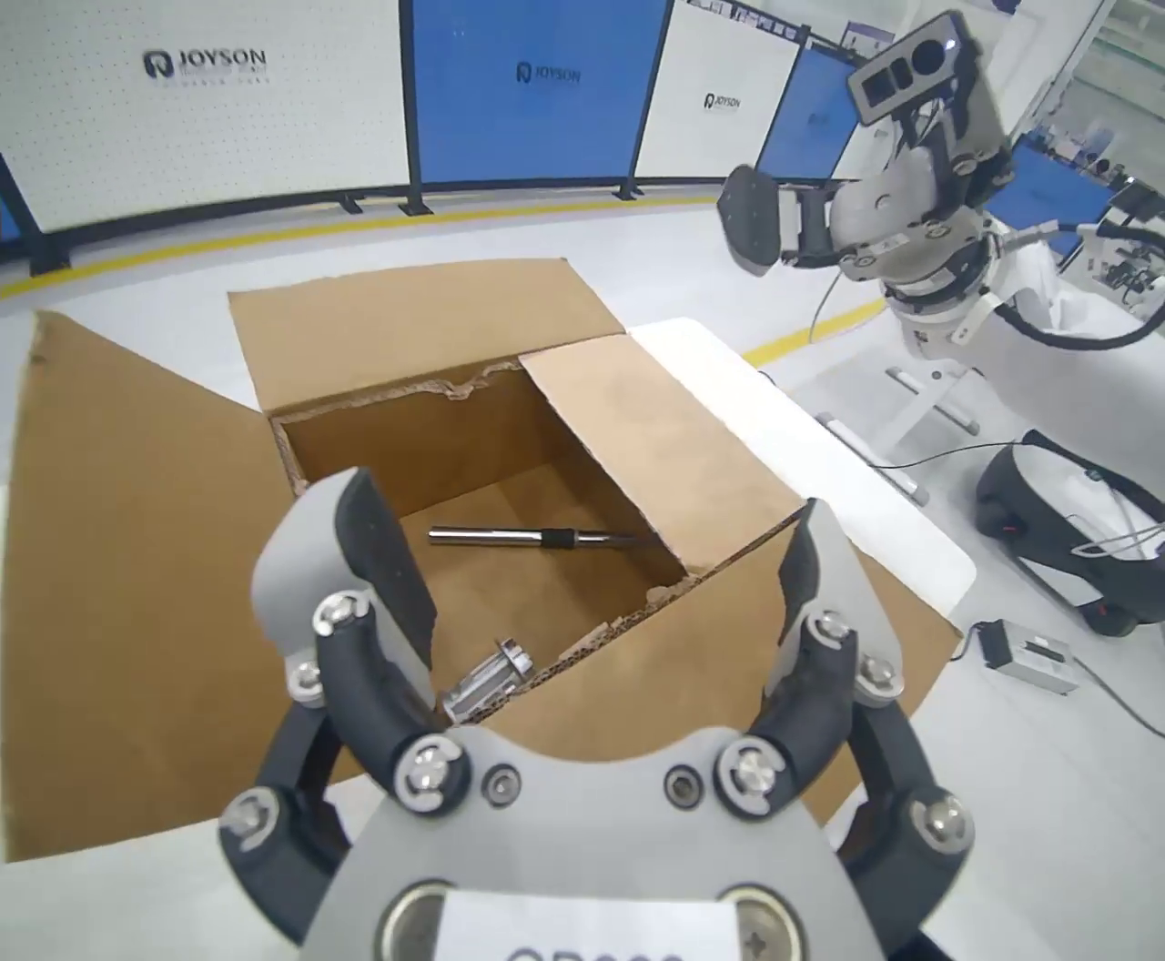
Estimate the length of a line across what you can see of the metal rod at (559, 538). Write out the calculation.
True size: about 21.6 cm
Edges: (428, 537), (643, 540)
Size in pixels = sqrt((643 - 428)^2 + (540 - 537)^2) = 215 px
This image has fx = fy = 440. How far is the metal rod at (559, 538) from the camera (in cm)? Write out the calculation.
Depth = focal length * true size / size in pixels = 440 * 21.6 / 215 = 44.2 cm
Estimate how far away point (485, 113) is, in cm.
205.9
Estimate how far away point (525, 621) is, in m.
0.385
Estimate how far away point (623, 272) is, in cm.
222.4
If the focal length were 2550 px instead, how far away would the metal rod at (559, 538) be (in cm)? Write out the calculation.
Depth = focal length * true size / size in pixels = 2550 * 21.6 / 215 = 256.2 cm
